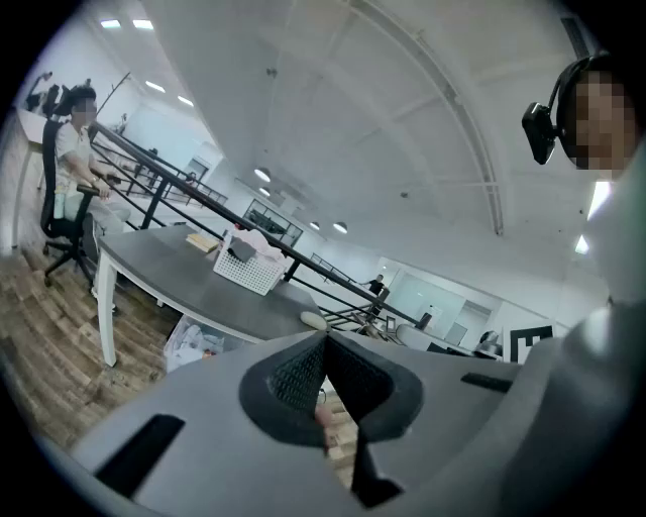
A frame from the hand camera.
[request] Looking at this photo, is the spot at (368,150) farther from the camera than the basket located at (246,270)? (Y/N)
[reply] Y.
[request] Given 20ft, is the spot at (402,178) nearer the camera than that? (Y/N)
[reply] Y.
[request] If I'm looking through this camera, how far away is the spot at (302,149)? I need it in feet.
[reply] Around 12.2ft.
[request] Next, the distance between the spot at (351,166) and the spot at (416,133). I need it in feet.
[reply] Around 5.9ft.
